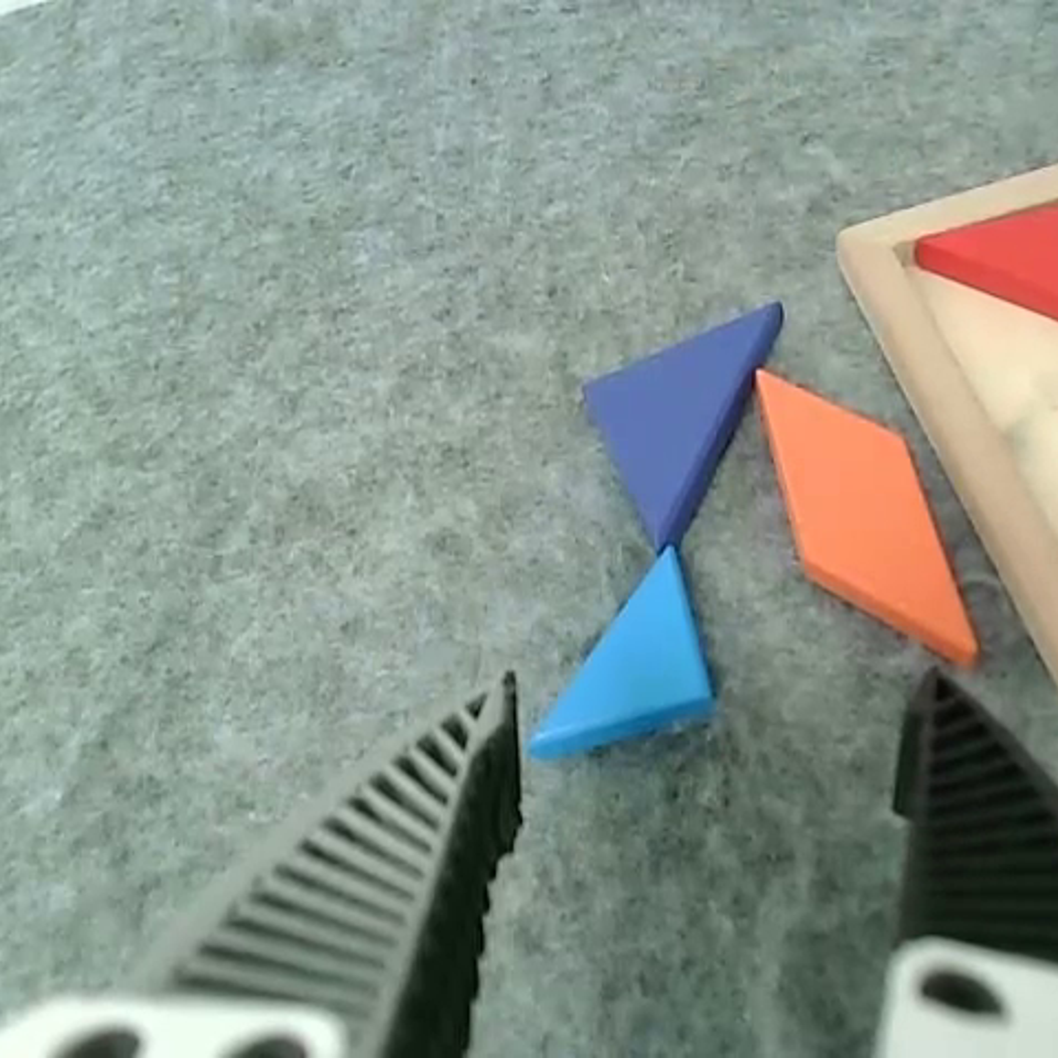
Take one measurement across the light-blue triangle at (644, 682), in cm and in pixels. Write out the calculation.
Physical span ≈ 2.3 cm
Edge pixels: (595, 646), (697, 720)
Span in pixels = √((697 - 595)² + (720 - 646)²) = 126 px
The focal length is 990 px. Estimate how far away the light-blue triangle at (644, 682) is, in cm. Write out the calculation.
Depth = focal length · physical span / span in pixels = 990 · 2.3 / 126 = 18.1 cm
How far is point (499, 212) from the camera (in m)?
0.261
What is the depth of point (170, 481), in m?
0.235
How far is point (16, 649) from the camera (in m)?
0.217
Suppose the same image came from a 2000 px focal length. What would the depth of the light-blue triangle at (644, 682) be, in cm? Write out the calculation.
Depth = focal length · physical span / span in pixels = 2000 · 2.3 / 126 = 36.5 cm
